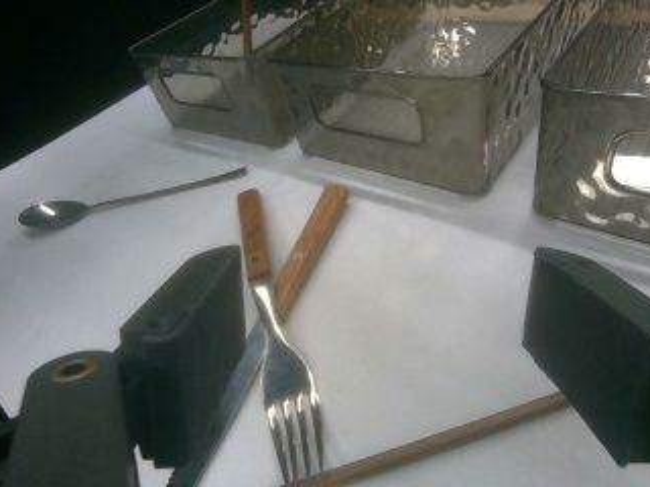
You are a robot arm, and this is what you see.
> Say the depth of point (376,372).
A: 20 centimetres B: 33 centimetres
A
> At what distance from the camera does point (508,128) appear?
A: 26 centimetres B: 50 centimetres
A
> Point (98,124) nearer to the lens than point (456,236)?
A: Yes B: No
B
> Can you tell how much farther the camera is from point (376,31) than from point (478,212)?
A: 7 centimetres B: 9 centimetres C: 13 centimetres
C
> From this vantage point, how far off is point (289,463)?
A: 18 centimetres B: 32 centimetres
A
